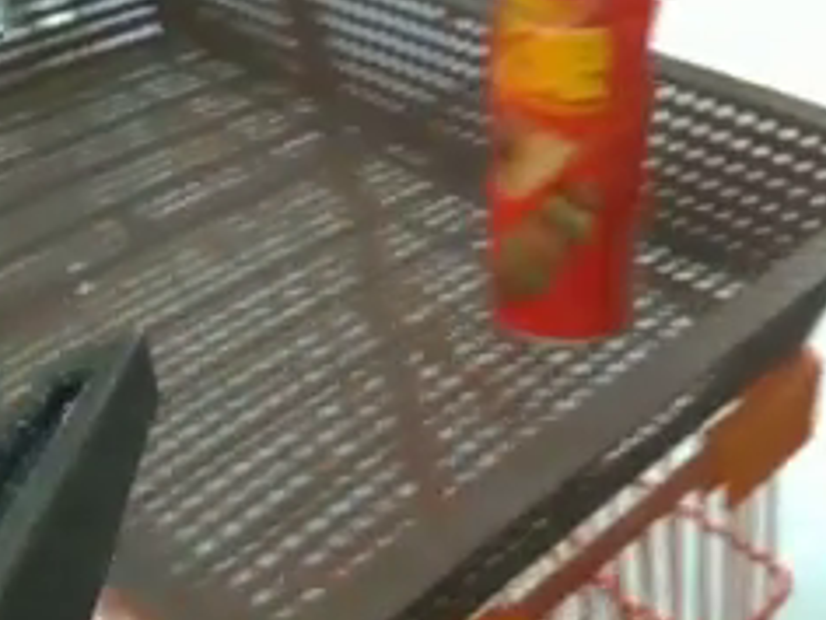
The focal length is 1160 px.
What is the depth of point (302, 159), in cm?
58.9
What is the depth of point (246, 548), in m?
0.424
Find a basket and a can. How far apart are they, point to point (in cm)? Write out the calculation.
Basket: pixel (89, 260), depth ≈ 54.9 cm
Can: pixel (579, 68), depth ≈ 39.8 cm
Difference across the image ≈ 22.8 cm
Depth difference = 54.9 - 39.8 = 15.1 cm
Total distance = √(difference across the image² + depth difference²) = √(22.8² + 15.1²) = 27.3 cm
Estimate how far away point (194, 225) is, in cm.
56.3
